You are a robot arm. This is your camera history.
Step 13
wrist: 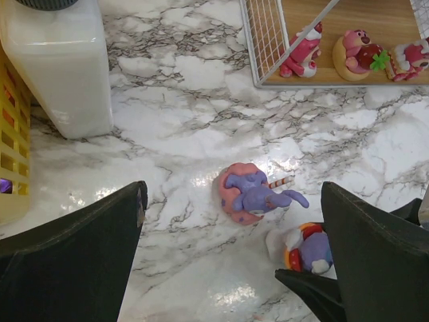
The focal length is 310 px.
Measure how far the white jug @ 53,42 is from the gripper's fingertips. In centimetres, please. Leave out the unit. 11.4
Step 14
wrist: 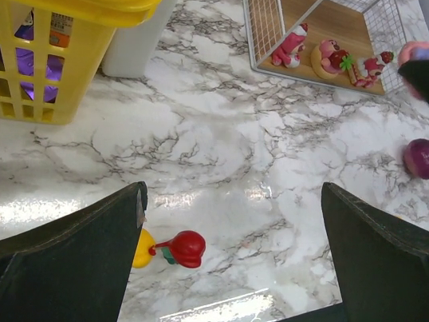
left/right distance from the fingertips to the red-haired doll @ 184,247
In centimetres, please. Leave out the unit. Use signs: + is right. -5.2
